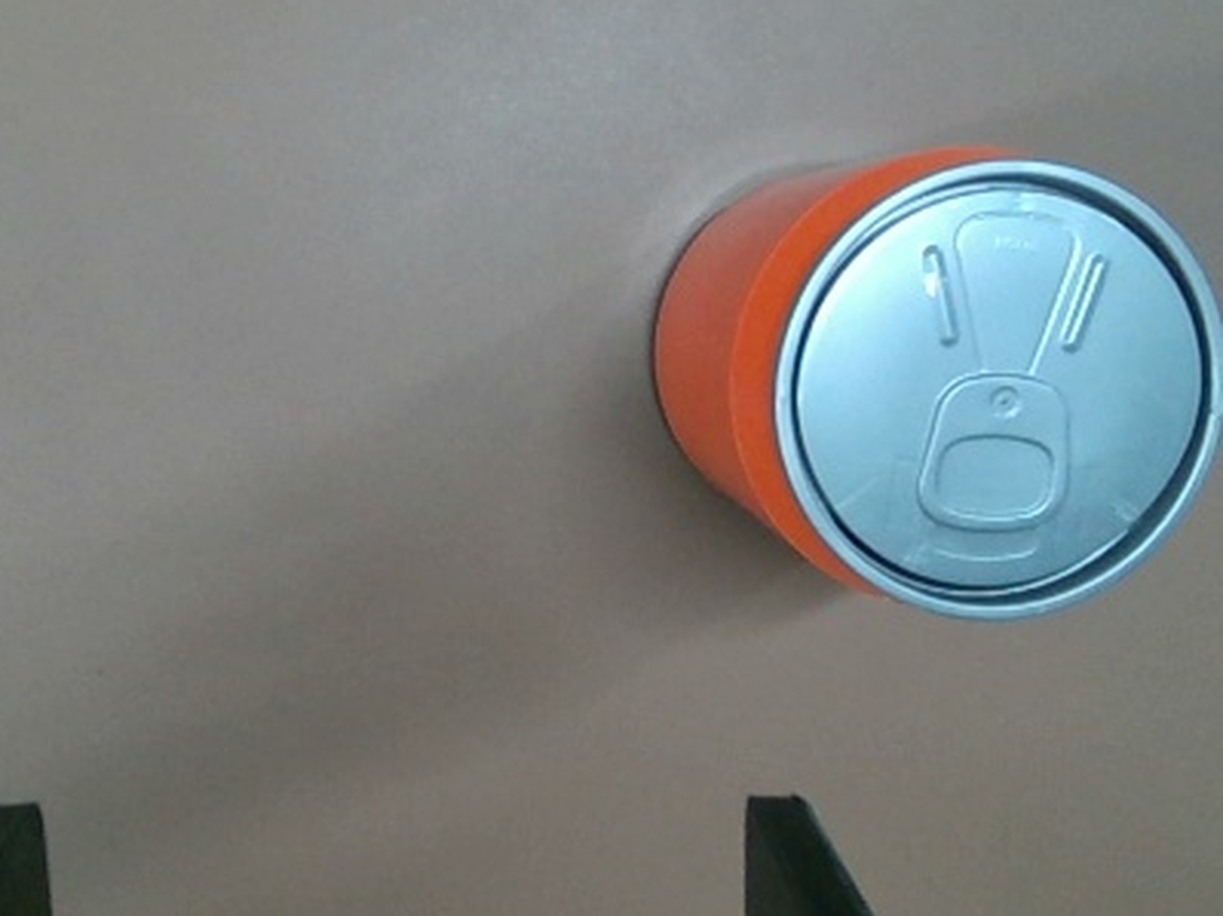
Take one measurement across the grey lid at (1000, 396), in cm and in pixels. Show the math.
Physical size ≈ 16.5 cm
Edges: (1000, 163), (1000, 617)
Size in pixels = 617 - 163 = 454 px
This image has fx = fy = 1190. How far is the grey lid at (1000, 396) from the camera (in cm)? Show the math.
Distance = focal length × physical size / size in pixels = 1190 × 16.5 / 454 = 43.2 cm
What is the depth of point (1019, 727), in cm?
65.1
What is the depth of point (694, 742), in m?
0.65
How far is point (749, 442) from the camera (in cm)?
45.6
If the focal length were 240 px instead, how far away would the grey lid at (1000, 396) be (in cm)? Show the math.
Distance = focal length × physical size / size in pixels = 240 × 16.5 / 454 = 8.7 cm
